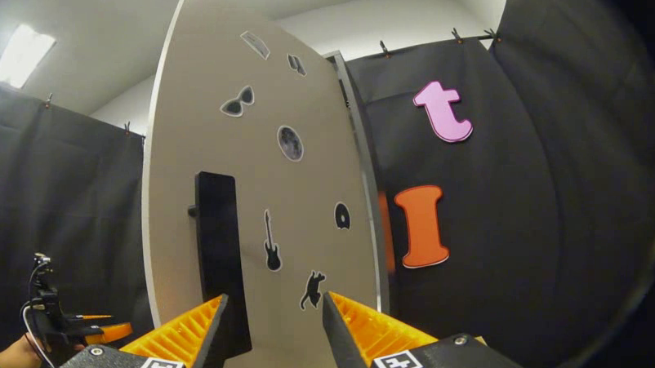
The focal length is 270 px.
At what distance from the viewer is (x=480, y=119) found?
2.812 ft

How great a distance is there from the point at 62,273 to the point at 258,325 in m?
1.23

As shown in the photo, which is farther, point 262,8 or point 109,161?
point 262,8

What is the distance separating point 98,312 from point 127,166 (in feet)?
2.87

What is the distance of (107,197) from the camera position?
3.057 feet

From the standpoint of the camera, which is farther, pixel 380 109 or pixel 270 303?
pixel 380 109

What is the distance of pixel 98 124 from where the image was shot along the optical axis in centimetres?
99.5

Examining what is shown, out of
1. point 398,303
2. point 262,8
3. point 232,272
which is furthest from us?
point 262,8

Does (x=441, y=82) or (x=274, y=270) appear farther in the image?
(x=441, y=82)

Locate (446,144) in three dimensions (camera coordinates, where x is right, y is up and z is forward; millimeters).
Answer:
(439, 154, 882)

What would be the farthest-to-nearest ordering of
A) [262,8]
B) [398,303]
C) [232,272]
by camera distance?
[262,8] → [398,303] → [232,272]

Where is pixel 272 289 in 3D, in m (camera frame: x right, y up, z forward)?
(-0.043, -0.102, 0.203)

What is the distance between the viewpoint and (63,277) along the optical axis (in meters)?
0.64

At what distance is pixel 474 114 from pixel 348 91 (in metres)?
0.64

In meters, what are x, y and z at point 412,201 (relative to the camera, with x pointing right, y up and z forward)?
(0.292, -0.069, 0.869)

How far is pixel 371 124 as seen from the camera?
39.23 inches

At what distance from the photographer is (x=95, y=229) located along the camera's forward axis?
0.85 m

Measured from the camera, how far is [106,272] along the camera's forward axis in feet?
2.73

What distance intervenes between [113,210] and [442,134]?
4.800ft

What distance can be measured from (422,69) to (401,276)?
3.005ft

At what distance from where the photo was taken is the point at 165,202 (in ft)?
0.47

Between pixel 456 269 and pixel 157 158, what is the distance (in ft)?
2.95

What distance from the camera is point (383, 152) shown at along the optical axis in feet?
3.12
